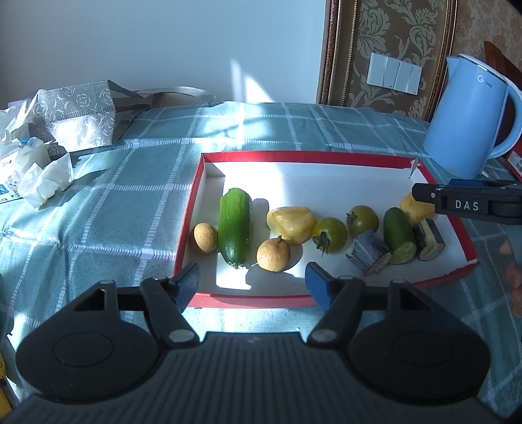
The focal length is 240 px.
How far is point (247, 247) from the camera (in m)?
0.208
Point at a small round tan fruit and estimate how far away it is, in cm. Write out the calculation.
Location: (205, 237)
Opposite edges: (205, 222), (205, 253)
Apparent size = 253 - 222 = 31 px
Physical size ≈ 2.8 cm
Depth = focal length * physical size / apparent size = 240 * 2.8 / 31 = 21.7 cm
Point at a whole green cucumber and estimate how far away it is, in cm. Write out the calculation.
Location: (235, 226)
Opposite edges: (217, 228), (252, 228)
Apparent size = 252 - 217 = 35 px
Physical size ≈ 3.1 cm
Depth = focal length * physical size / apparent size = 240 * 3.1 / 35 = 21.3 cm
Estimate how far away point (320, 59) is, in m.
0.492
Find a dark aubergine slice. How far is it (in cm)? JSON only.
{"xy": [428, 239], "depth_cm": 20.1}
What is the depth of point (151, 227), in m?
0.248
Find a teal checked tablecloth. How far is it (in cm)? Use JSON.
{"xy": [97, 212], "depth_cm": 26.0}
